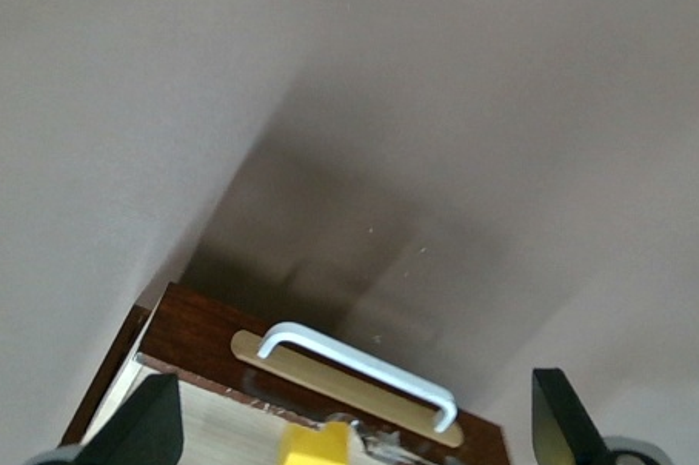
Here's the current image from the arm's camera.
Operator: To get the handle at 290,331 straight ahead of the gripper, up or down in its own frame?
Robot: Down
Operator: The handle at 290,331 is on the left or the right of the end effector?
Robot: Left
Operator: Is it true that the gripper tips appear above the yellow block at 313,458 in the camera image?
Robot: Yes
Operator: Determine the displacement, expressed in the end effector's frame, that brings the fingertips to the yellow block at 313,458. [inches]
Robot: 2 in to the left, 8 in down and 11 in forward
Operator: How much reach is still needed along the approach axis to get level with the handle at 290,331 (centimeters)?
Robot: About 27 cm
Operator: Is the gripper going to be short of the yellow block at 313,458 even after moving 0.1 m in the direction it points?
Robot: Yes
